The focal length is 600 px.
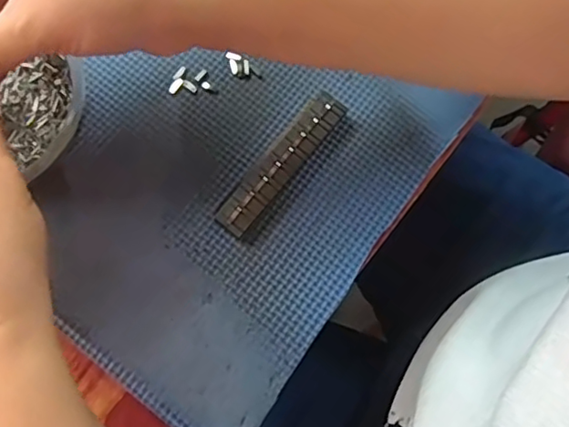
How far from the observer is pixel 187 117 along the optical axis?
0.357 meters

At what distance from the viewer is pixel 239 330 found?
0.323 metres

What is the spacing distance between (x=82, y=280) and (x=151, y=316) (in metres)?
0.043

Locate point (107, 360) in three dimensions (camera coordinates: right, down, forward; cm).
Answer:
(-9.5, 7.9, 31.9)

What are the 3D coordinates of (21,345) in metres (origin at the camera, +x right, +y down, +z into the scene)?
(-0.101, 0.051, 0.230)

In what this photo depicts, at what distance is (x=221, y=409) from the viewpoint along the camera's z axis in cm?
31.4

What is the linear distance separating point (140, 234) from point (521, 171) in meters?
0.318

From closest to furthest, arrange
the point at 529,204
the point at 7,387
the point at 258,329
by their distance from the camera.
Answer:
the point at 7,387, the point at 258,329, the point at 529,204

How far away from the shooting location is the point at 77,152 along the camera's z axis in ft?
1.137

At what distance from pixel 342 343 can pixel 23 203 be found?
345 mm

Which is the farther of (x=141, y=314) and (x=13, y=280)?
(x=141, y=314)

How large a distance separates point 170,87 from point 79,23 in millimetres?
125

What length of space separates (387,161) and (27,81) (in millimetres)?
207

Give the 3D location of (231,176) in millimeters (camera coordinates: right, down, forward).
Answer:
(-31, -21, 348)

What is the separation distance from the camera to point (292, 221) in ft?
1.114

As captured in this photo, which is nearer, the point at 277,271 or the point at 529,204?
the point at 277,271

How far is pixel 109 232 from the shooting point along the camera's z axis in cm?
33.5

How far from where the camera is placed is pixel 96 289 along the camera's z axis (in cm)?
32.7

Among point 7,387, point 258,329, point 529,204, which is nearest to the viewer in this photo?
point 7,387

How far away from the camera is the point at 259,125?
35.5 cm

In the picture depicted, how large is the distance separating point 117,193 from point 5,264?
115 mm

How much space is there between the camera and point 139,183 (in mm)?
346

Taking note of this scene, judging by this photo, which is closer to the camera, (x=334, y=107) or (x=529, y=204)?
(x=334, y=107)
